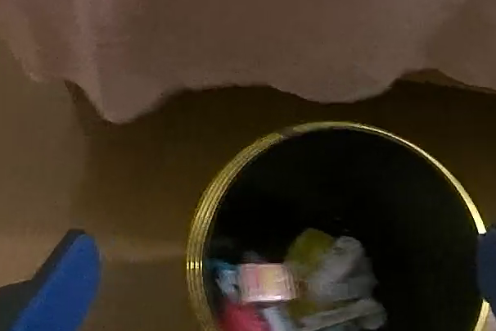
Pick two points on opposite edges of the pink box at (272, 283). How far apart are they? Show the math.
Actual size ≈ 6.1 cm
Edges: (238, 283), (295, 283)
Size in the image = 295 - 238 = 57 px
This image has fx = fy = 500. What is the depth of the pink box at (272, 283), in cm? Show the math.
Depth = focal length * actual size / size in the image = 500 * 6.1 / 57 = 53.5 cm
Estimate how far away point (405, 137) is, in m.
0.760
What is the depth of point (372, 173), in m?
0.489
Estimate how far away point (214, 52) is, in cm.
42.7
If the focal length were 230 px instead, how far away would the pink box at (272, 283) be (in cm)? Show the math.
Depth = focal length * actual size / size in the image = 230 * 6.1 / 57 = 24.6 cm
